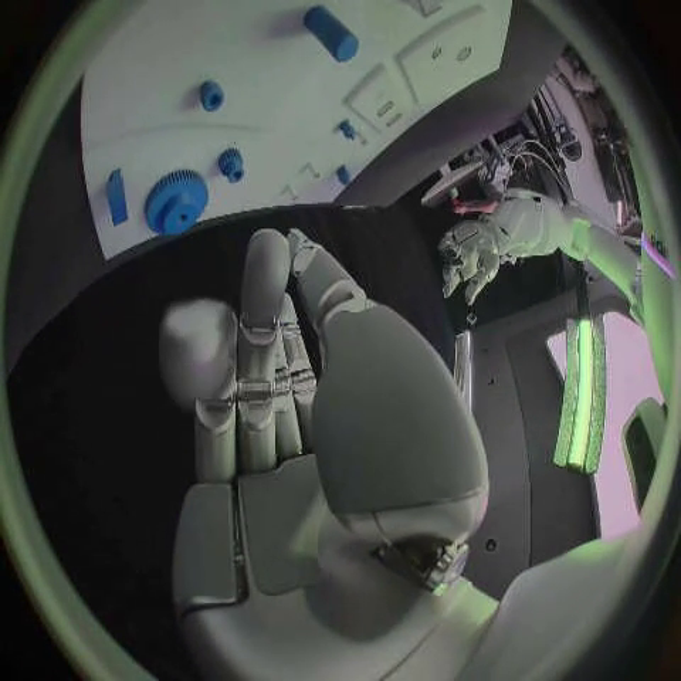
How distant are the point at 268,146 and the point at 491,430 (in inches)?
87.23

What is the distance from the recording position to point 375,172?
0.35m

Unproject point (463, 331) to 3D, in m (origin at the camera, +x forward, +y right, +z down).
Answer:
(2.616, 2.001, -0.104)

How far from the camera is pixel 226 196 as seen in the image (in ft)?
0.58

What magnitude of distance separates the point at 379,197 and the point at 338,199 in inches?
8.88

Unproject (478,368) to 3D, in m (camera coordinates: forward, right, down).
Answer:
(2.008, 1.803, 0.288)

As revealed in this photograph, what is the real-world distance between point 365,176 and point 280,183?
0.21 metres

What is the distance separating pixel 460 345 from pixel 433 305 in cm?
92.2

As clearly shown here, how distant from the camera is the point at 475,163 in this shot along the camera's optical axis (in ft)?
3.22

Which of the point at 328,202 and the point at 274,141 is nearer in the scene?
the point at 274,141

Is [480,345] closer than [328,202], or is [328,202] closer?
[328,202]

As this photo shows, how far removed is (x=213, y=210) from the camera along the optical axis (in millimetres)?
182

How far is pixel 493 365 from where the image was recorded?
1.88 m

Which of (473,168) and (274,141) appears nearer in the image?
(274,141)

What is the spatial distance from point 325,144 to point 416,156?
0.982ft

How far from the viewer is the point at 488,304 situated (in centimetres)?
231.7

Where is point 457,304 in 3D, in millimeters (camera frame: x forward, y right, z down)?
(2533, 1840, -425)

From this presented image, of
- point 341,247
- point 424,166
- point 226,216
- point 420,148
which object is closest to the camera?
point 226,216

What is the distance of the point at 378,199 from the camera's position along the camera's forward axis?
542mm

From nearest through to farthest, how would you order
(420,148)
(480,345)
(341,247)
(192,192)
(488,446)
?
(192,192) → (420,148) → (341,247) → (488,446) → (480,345)

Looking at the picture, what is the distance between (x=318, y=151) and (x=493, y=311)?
319.6 cm

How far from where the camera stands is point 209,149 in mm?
110

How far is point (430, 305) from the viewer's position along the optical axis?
6.305 feet
